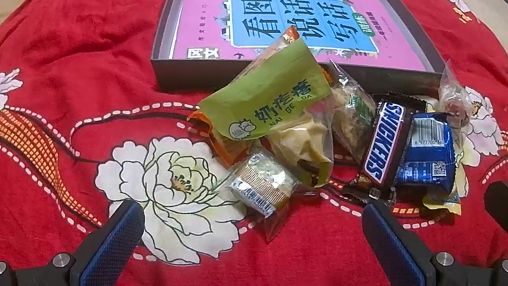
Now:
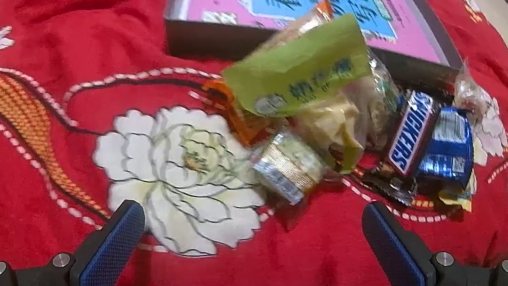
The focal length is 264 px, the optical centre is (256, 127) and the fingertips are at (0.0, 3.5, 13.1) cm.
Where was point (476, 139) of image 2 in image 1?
[466, 140]
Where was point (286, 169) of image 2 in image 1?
[258, 185]
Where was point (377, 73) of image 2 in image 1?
[347, 90]
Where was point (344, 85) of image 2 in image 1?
[309, 105]
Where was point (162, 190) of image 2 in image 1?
[153, 208]
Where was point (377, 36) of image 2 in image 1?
[357, 53]
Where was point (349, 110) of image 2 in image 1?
[313, 128]
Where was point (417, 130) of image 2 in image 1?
[390, 140]
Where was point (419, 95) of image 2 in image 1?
[390, 106]
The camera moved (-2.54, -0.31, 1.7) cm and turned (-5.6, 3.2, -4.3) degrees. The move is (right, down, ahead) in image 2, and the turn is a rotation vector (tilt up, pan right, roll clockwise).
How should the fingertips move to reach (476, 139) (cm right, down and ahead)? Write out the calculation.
Match in image 1: (466, 140)
Lens distortion: too large to triangulate
Depth ~ 20.6 cm
Right of the camera ~ 23.2 cm
Down from the camera ~ 1.2 cm
Offset = (right, down, depth) - fingertips = (23.2, 1.2, 20.6) - (0.0, 3.5, 13.1) = (23.2, -2.3, 7.5) cm
Between the fingers? no
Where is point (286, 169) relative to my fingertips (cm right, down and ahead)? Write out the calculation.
Match in image 1: (258, 185)
Lens distortion: small
Corrected for the turn = (258, 185) rotated by (5.6, -3.2, 4.3) degrees = (240, 158)
Disparity in x = 240 - 286 = -46 px
Pixels from centre = 240 - 256 = -16 px
Depth = (focal length * move right - pixels from centre * move ahead) / disparity = (264 * (-2.54) - (-16) * 1.7) / (-46) = (-670.56 - (-27.2)) / (-46) = -643.36 / (-46) = 14.0 cm
Right of the camera = (x - centre x) * depth / focal length = (286 - 256) * 14.0 / 264 = 1.6 cm
Down from the camera = (y - centre y) * depth / focal length = (169 - 127) * 14.0 / 264 = 2.2 cm
Offset = (right, down, depth) - fingertips = (1.6, 2.2, 14.0) - (0.0, 3.5, 13.1) = (1.6, -1.3, 0.9) cm
Between the fingers? maybe
